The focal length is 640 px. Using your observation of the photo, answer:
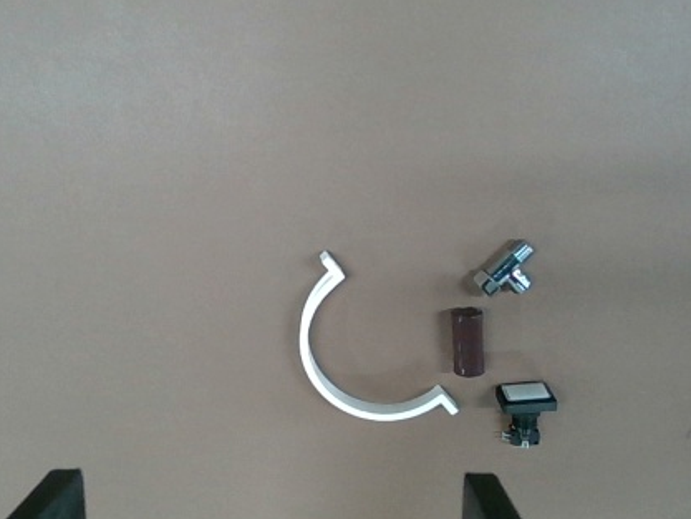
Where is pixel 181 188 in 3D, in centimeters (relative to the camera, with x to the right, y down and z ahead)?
(-15.3, -6.6, 58.9)

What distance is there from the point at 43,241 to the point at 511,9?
0.476 metres

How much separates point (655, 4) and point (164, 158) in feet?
1.489

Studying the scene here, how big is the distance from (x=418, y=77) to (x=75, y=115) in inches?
12.27

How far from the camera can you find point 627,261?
2.029ft

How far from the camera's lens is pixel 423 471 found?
0.659m

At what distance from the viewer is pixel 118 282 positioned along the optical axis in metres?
0.607

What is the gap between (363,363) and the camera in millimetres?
632

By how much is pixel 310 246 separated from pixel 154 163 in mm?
163

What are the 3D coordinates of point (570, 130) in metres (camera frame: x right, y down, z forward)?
(0.203, -0.117, 0.590)

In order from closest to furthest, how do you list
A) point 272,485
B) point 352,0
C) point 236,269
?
point 352,0 → point 236,269 → point 272,485

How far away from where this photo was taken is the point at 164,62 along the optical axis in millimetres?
565

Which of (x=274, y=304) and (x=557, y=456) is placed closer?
(x=274, y=304)

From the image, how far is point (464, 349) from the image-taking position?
1.984ft

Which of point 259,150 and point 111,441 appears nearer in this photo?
point 259,150

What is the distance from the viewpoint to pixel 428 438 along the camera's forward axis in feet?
2.136

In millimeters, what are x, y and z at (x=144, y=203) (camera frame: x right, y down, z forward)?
(-188, -53, 591)

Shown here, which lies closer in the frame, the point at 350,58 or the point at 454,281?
the point at 350,58

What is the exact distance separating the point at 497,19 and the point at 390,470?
0.443m

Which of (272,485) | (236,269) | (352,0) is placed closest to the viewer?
(352,0)

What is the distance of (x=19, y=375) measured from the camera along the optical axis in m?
0.624

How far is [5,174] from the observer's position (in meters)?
0.581

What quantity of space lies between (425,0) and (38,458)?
0.584m
